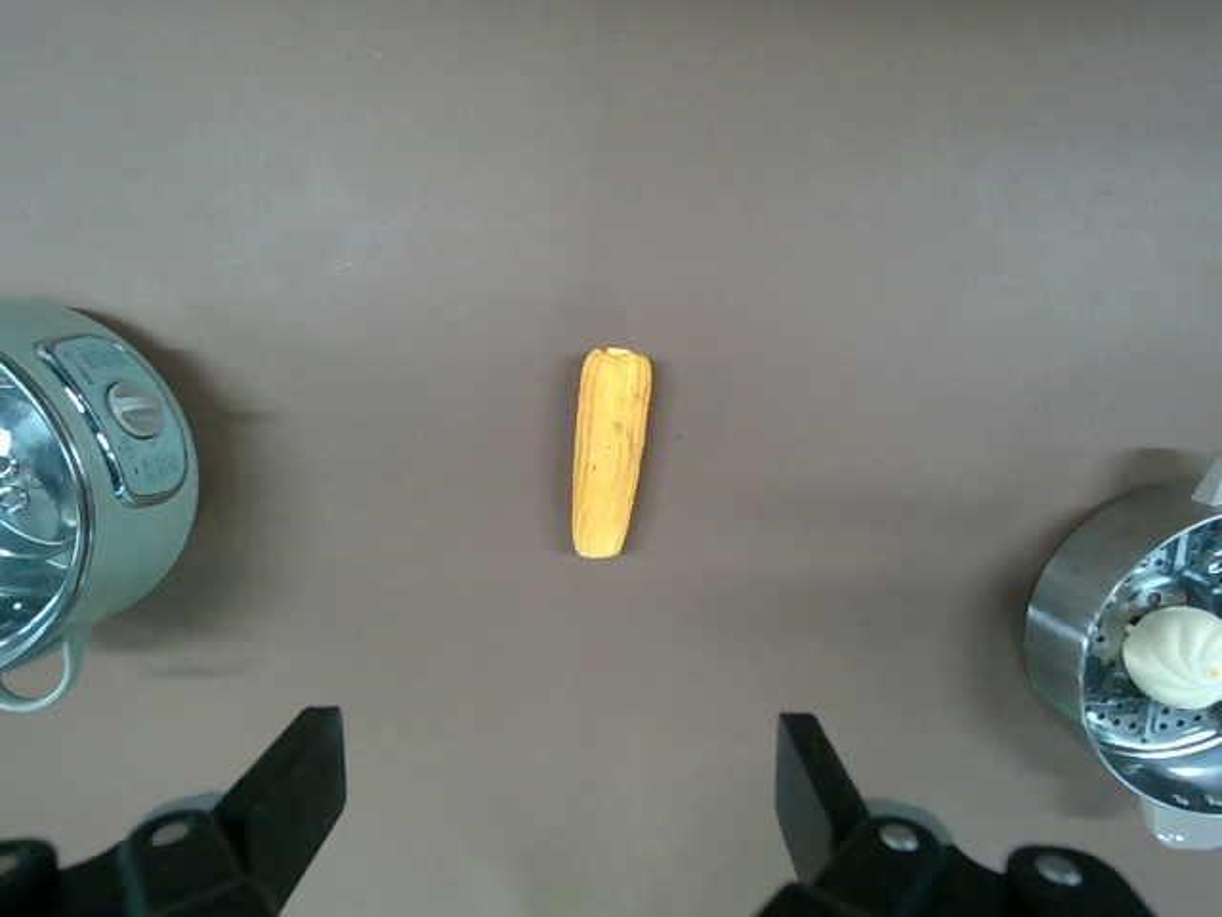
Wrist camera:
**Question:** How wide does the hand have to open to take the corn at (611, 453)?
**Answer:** About 5.0 cm.

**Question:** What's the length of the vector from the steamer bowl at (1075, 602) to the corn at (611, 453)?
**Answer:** I'd say 35.0 cm.

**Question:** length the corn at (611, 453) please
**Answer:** I make the corn at (611, 453) about 15.7 cm.

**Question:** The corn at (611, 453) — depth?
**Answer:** Approximately 53.1 cm.

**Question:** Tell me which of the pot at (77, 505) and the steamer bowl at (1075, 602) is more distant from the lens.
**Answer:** The steamer bowl is further away.

